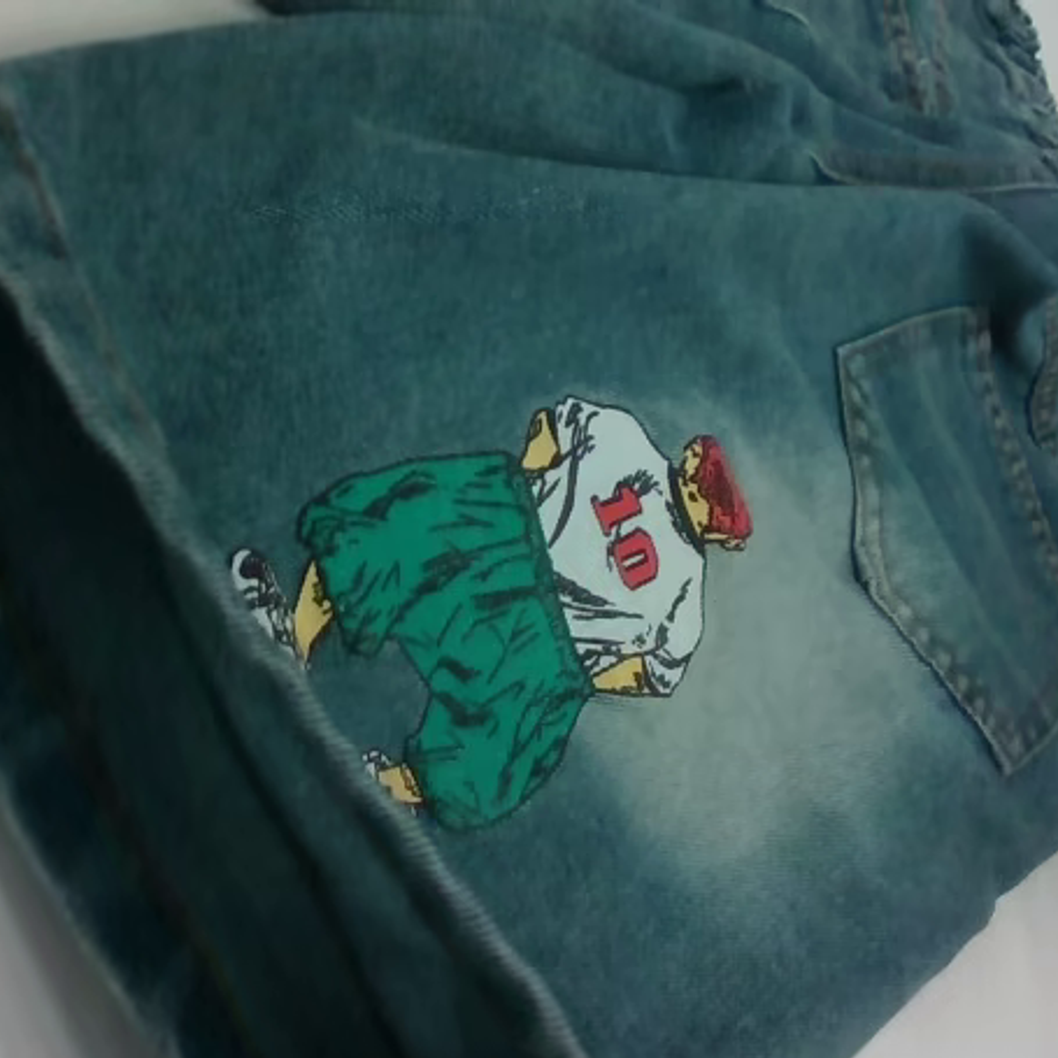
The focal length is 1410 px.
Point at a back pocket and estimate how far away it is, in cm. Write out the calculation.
Location: (959, 559)
Opposite edges: (883, 333), (1030, 756)
Apparent span = √((1030 − 883)² + (756 − 333)²) = 448 px
True span ≈ 11.7 cm
Depth = focal length × true span ÷ apparent span = 1410 × 11.7 ÷ 448 = 36.8 cm
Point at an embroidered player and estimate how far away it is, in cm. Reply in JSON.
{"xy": [535, 582], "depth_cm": 24.8}
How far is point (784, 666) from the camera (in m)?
0.305
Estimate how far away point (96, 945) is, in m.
0.169
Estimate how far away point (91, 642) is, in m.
0.173
